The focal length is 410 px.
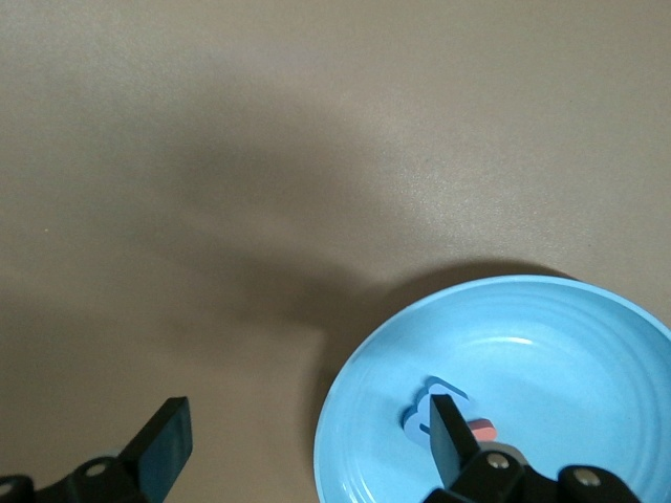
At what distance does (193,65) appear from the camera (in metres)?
0.20

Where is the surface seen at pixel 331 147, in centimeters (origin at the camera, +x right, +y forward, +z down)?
(-0.3, 20.1, -5.3)

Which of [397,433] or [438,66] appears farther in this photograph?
[397,433]

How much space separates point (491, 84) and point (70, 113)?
0.21 meters

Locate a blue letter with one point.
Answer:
(423, 413)

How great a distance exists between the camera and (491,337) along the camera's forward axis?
211 mm

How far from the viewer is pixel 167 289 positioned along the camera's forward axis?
0.717 ft

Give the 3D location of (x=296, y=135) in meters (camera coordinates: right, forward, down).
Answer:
(-0.021, 0.201, -0.058)

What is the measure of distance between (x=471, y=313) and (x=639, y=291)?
0.09 meters

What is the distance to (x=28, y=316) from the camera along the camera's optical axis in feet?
0.74

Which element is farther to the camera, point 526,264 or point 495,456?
point 526,264

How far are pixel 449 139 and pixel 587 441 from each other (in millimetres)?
179

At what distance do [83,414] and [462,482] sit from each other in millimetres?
230

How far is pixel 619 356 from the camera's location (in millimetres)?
205

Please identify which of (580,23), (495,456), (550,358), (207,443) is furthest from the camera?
(207,443)

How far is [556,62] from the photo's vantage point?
190 mm

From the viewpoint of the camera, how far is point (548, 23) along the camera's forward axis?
18.7cm

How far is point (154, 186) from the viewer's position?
209 millimetres
